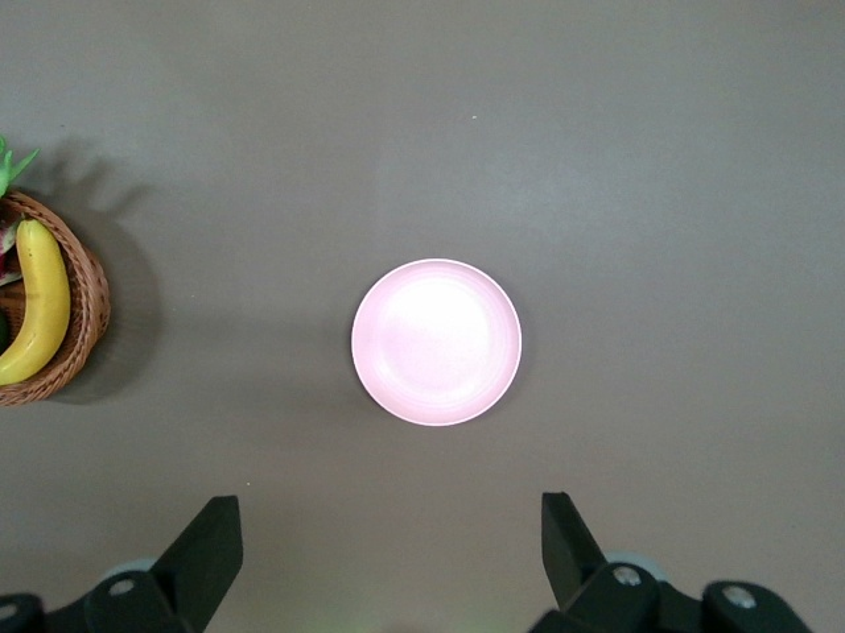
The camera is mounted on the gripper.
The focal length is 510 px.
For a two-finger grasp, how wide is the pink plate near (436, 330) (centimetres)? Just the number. 19.6
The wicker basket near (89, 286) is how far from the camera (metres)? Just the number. 0.547
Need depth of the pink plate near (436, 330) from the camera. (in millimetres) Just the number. 606
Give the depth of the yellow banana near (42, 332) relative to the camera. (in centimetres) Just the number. 57.1
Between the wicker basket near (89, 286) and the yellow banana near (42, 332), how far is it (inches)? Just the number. 3.5
